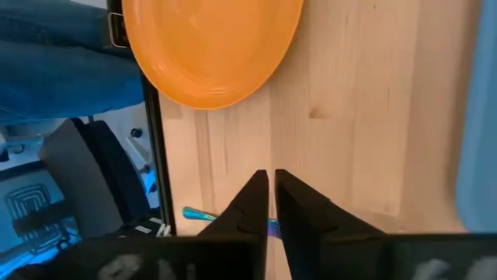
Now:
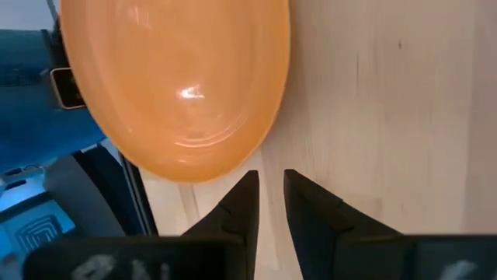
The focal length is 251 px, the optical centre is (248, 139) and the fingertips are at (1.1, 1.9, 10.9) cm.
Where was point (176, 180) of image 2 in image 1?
[194, 105]
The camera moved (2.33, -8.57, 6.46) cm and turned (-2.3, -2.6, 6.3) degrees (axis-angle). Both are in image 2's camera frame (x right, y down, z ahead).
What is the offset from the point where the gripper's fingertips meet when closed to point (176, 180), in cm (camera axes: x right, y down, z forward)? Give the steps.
Same point in image 1: (194, 105)
Lens distortion: small
With the camera's turn undone = (194, 105) rotated by (2.3, 2.6, -6.3) degrees = (202, 101)
Disparity in y = 101 - 180 = -79 px
Pixels from centre = 101 - 139 = -38 px
Depth = (focal length * move down - pixels from centre * move ahead) / disparity = (251 * (-8.57) - (-38) * 6.46) / (-79) = (-2151.07 - (-245.48)) / (-79) = -1905.59 / (-79) = 24.1 cm
Right of the camera = (x - centre x) * depth / focal length = (176 - 248) * 24.1 / 251 = -6.9 cm
Down from the camera = (y - centre y) * depth / focal length = (180 - 139) * 24.1 / 251 = 3.9 cm
Offset = (right, down, depth) - fingertips = (-6.9, 3.9, 24.1) - (1.1, 1.9, 10.9) = (-8.0, 2.0, 13.2) cm
Between the fingers? no
